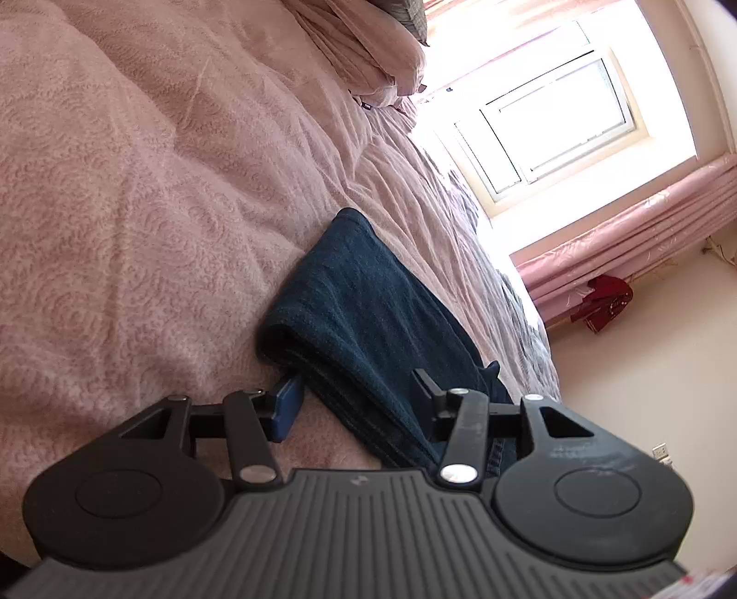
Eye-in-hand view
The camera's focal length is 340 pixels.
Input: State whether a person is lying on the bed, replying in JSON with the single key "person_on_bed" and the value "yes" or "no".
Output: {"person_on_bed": "no"}
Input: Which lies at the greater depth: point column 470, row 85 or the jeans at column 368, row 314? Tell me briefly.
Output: Probably point column 470, row 85.
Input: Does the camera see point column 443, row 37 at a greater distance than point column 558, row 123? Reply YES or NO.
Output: NO.
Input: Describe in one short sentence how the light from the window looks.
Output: The light is very bright and washes out the view outside.
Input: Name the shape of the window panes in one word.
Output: Rectangular
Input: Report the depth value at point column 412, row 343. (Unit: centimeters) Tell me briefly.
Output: I'd estimate 27 cm.
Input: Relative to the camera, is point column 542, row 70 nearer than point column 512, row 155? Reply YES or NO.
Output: YES.
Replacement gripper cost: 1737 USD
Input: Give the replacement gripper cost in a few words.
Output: 1737 USD
